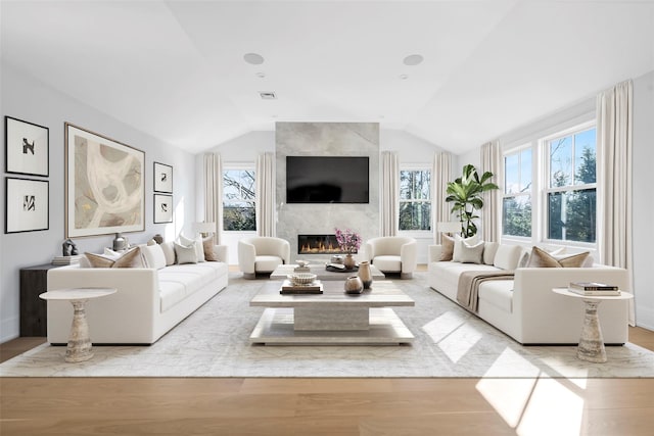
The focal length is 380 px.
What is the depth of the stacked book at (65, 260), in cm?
381.1
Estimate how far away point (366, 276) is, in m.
3.643
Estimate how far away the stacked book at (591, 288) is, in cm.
283.8
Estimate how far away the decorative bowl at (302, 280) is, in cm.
350.2
